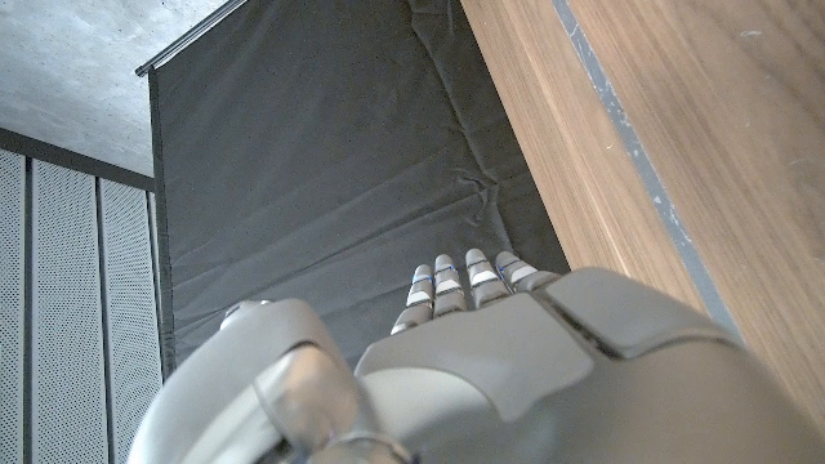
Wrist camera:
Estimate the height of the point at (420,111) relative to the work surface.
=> approx. 5.7 inches
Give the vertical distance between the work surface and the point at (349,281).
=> approx. 14.9 inches
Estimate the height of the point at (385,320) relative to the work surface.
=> approx. 12.8 inches
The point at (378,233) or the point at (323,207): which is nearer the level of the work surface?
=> the point at (378,233)
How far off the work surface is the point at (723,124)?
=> approx. 0.0 inches
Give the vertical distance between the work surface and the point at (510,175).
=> approx. 1.3 inches
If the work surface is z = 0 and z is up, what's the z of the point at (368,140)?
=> approx. 10.4 inches
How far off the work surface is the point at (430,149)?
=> approx. 6.0 inches
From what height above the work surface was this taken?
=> approx. 5.9 inches
